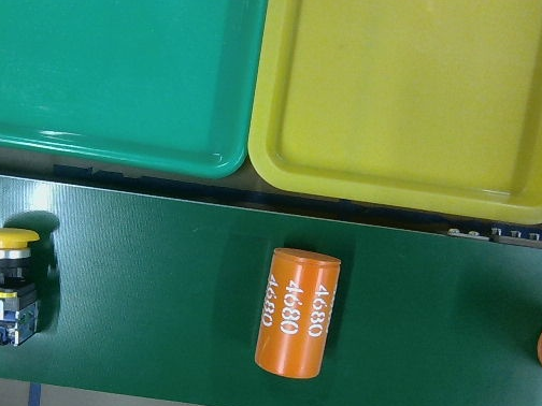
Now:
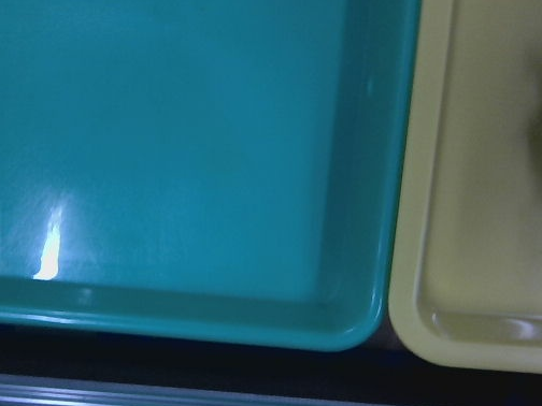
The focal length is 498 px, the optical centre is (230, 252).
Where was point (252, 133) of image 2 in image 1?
[168, 31]
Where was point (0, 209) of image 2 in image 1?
out of view
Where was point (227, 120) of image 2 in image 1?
[152, 21]
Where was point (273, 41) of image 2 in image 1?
out of view
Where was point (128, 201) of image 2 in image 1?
[81, 72]
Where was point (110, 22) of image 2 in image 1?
out of view
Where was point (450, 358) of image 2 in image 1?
[286, 183]
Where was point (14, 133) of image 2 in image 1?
[7, 19]
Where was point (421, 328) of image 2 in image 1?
[268, 161]
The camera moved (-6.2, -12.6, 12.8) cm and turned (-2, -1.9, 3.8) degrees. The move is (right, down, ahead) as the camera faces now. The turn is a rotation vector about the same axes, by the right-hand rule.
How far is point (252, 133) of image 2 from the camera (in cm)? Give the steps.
Match in image 1: (168, 31)
Lens distortion: small
Corrected for the turn = (168, 31) rotated by (2, 1.9, -3.8) degrees = (169, 15)
Shift in y = 15 − 133 = -118 px
Pixels from centre = 15 − 252 = -237 px
Depth = (focal length × move down − pixels from centre × move ahead) ÷ shift = (498 × (-12.6) − (-237) × 12.8) ÷ (-118) = (-6274.8 − (-3033.6)) ÷ (-118) = -3241.2 ÷ (-118) = 27.5 cm
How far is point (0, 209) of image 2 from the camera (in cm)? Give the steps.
Match in image 1: out of view, so can't triangulate
Depth by eye ≈ 28.3 cm
